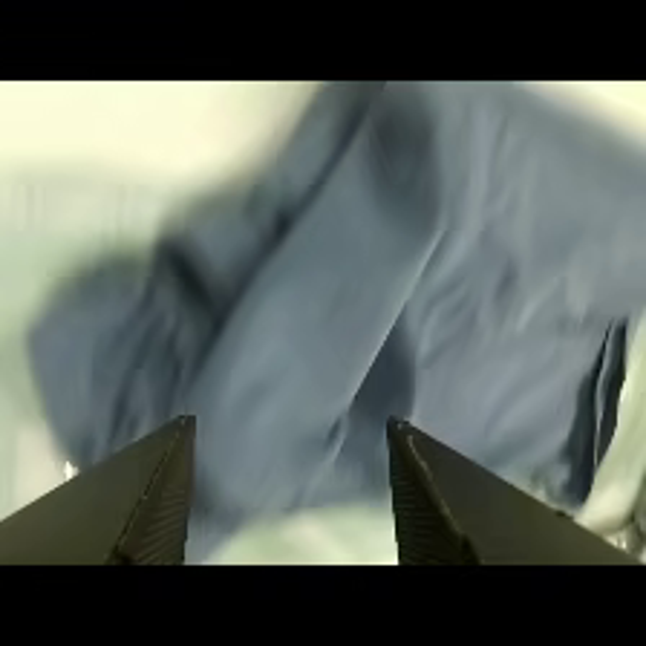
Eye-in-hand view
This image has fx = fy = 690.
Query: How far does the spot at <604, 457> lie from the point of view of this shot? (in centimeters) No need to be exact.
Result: 59 centimeters.
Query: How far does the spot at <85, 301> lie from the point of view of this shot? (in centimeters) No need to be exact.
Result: 28 centimeters.
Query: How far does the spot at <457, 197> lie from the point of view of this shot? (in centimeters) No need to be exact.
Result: 40 centimeters.
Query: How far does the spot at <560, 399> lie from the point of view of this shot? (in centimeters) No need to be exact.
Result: 57 centimeters.
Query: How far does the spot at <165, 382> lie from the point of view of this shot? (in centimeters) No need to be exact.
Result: 32 centimeters.
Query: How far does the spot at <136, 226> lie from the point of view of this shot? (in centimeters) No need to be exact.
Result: 29 centimeters.
